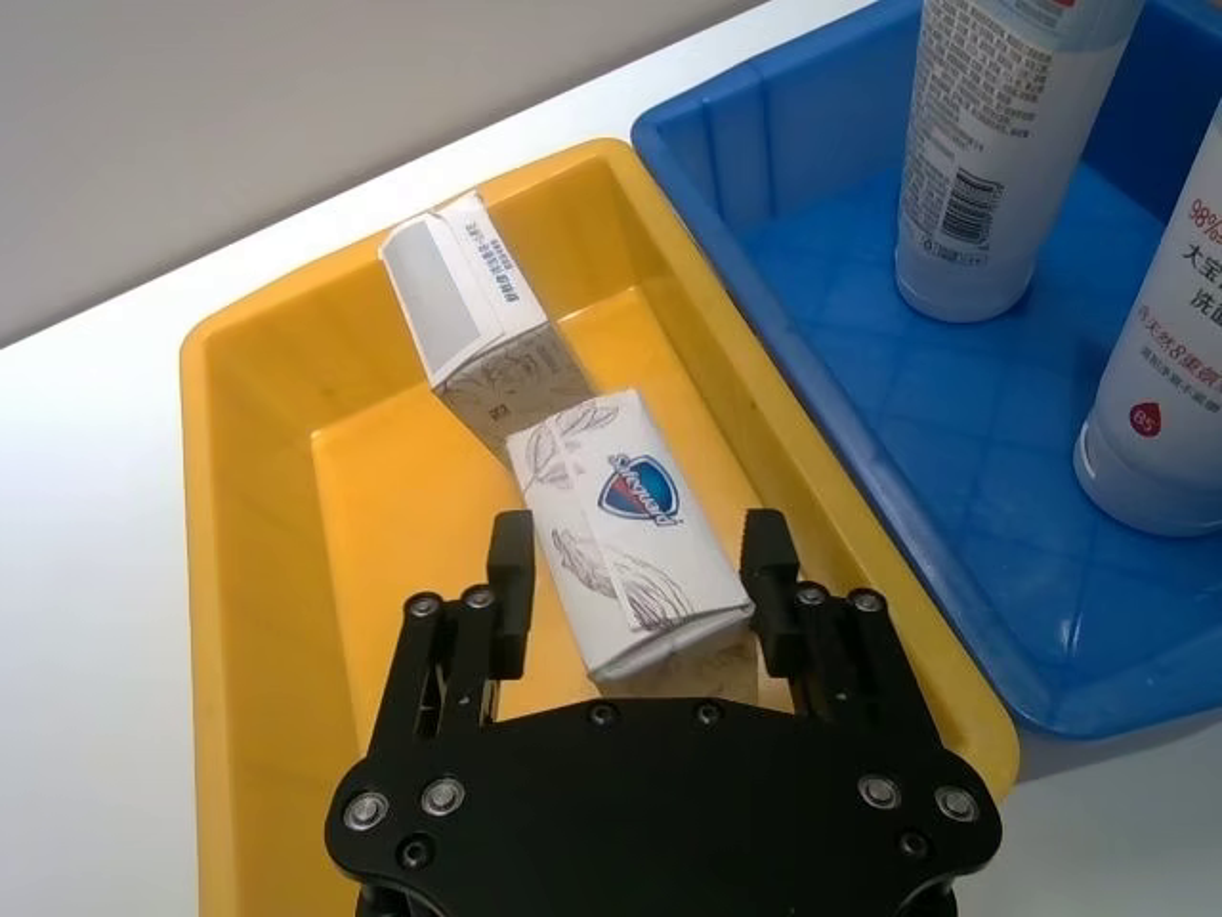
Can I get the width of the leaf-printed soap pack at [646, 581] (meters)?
Best guess: 0.034 meters.

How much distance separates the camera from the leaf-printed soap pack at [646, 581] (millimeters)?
It's roughly 148 millimeters from the lens.

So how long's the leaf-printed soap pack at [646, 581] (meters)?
around 0.059 meters

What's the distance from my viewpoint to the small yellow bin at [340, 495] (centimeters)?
Looks like 30.9 centimeters.

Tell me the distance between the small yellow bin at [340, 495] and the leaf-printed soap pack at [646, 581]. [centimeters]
Looks like 19.9 centimeters.

